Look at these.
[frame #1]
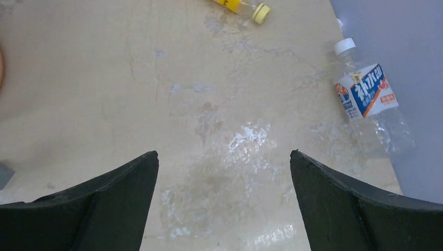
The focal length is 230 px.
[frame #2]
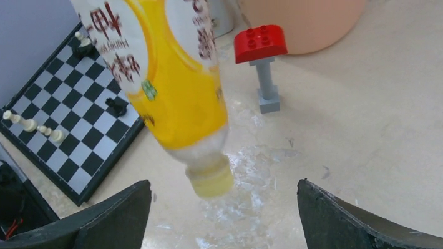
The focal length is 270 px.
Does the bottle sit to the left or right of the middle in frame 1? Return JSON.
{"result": "right"}
